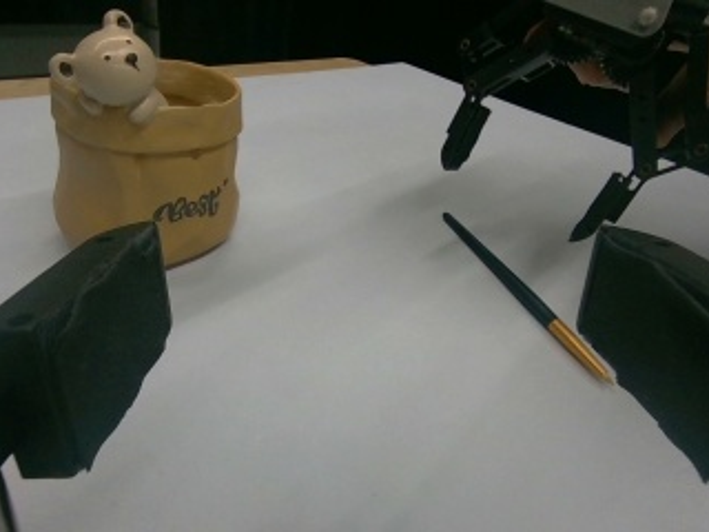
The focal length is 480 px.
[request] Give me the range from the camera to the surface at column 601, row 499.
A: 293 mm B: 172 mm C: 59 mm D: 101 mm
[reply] B: 172 mm
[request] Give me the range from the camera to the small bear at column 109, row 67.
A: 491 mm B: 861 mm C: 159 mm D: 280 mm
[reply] C: 159 mm
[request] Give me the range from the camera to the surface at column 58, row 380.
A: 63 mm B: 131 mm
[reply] A: 63 mm
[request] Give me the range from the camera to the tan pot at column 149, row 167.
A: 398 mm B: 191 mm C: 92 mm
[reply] B: 191 mm
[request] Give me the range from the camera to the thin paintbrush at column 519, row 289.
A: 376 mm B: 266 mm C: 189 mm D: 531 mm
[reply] B: 266 mm
